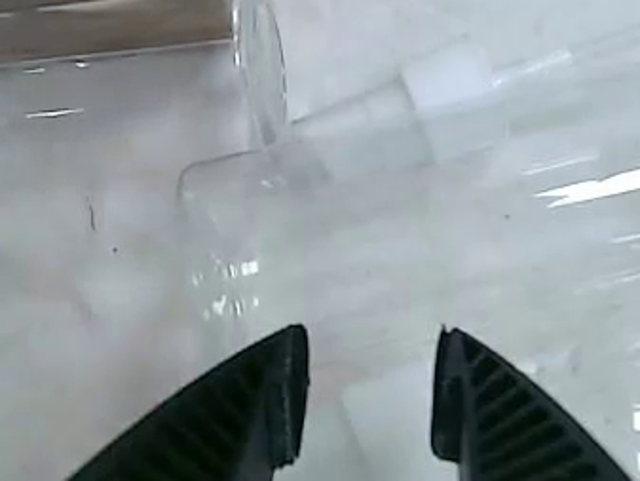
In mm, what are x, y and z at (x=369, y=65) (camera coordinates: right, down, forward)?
(12, -44, 214)

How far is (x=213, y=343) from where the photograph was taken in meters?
0.188

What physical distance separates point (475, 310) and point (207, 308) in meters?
0.059

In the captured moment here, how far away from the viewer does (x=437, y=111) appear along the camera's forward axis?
8.04 inches

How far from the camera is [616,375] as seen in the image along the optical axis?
0.562 feet

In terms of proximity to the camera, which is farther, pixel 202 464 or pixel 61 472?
pixel 61 472

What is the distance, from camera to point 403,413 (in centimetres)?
17.5

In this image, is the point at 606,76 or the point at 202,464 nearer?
the point at 202,464

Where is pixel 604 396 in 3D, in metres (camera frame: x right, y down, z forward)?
(0.058, 0.032, 0.170)

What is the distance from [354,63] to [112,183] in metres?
0.066

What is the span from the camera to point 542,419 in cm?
11.5

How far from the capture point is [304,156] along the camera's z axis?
0.205 metres

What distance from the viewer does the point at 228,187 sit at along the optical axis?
20.5 centimetres

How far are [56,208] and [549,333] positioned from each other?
120 millimetres

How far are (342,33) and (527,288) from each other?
0.083m

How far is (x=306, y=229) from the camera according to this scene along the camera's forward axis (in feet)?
0.649

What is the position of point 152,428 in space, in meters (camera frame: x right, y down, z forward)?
(-0.021, 0.024, 0.111)

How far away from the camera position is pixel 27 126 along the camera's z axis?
0.733 ft

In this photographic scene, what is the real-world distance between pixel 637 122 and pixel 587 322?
0.050 m

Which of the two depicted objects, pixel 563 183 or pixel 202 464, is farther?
pixel 563 183
